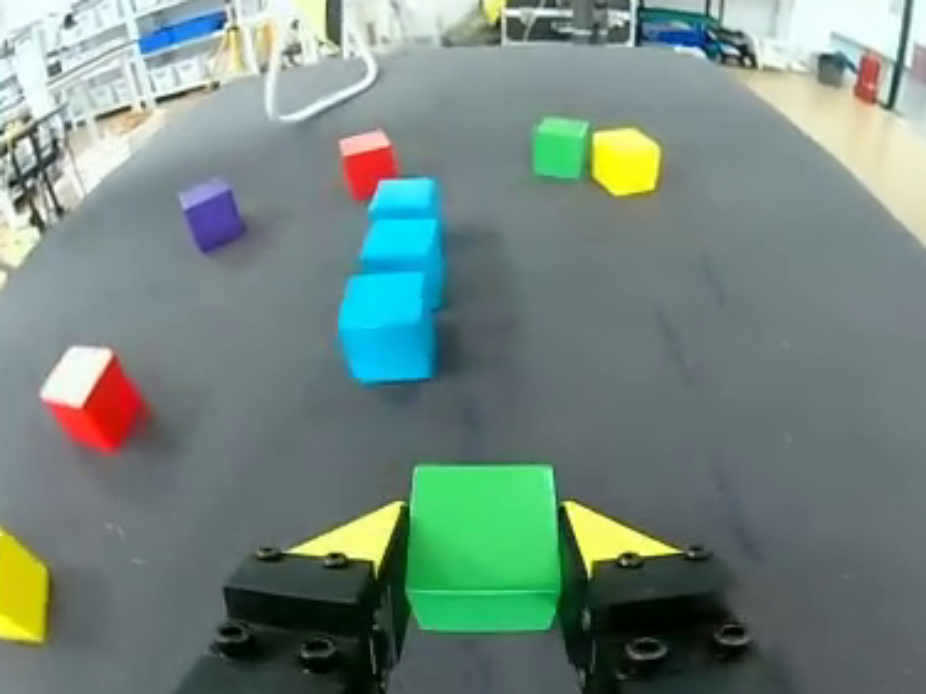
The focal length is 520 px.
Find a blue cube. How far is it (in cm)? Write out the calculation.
Position in the image: (383, 314)
Opposite edges: (386, 275), (386, 381)
Apparent size = 381 - 275 = 106 px
Real size: about 4.0 cm
Depth = focal length * real size / apparent size = 520 * 4.0 / 106 = 19.6 cm
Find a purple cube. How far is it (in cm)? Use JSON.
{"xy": [216, 221], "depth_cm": 27.1}
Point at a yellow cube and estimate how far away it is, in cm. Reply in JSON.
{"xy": [625, 159], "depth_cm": 29.0}
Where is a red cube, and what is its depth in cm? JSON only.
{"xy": [87, 388], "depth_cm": 15.1}
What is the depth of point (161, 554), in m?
0.135
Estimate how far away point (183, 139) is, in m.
0.448
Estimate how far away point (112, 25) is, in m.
3.094
